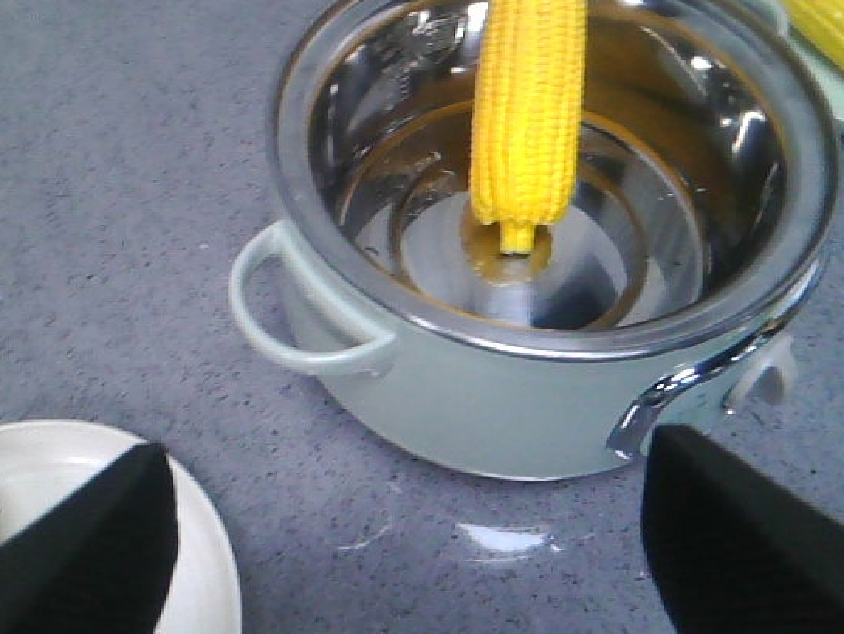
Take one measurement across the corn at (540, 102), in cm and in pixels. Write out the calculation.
Real size: about 4.9 cm
Opposite edges: (476, 97), (580, 106)
Size in pixels = sqrt((580 - 476)^2 + (106 - 97)^2) = 104 px
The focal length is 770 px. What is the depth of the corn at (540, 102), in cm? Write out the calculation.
Depth = focal length * real size / size in pixels = 770 * 4.9 / 104 = 36.3 cm
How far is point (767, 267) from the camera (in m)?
0.291
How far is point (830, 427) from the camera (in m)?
0.399
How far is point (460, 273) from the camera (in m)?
0.405
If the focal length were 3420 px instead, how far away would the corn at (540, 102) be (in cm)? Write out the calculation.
Depth = focal length * real size / size in pixels = 3420 * 4.9 / 104 = 161.1 cm
